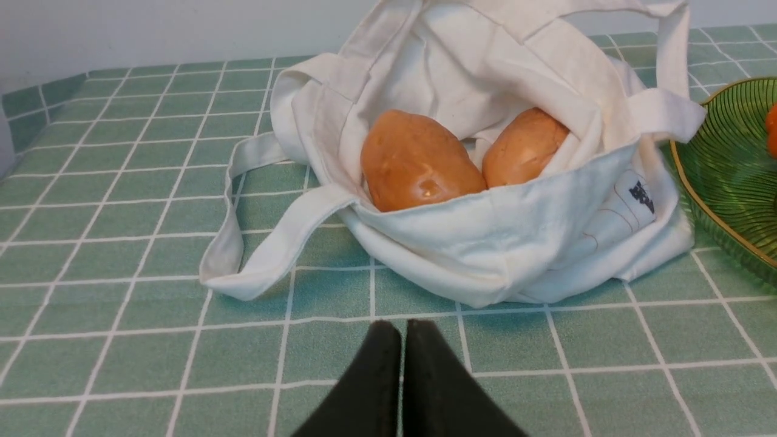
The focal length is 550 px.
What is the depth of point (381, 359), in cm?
9.6
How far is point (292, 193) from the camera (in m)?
0.384
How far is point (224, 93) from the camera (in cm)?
49.8
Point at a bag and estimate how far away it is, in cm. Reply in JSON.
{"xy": [516, 243], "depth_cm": 25.1}
